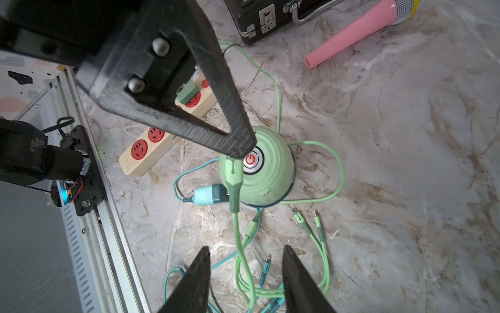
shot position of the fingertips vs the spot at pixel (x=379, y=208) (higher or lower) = lower
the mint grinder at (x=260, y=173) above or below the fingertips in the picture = above
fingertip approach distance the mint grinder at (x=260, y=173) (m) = 0.082
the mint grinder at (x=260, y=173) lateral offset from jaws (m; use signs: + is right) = 0.012
